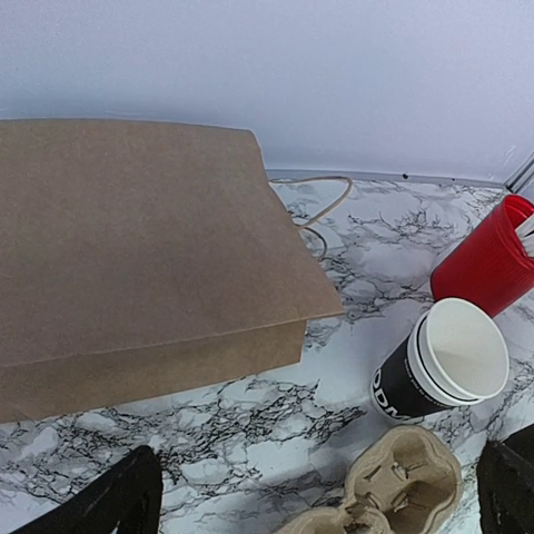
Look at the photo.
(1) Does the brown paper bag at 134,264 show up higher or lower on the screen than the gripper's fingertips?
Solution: higher
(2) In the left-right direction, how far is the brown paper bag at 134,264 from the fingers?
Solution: 0.126 m left
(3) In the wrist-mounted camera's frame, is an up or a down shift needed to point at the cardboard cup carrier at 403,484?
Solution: down
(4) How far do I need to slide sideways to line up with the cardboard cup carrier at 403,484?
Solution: 0.085 m right
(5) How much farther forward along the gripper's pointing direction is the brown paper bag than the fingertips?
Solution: approx. 0.156 m
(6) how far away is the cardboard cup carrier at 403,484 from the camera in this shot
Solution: approx. 0.320 m
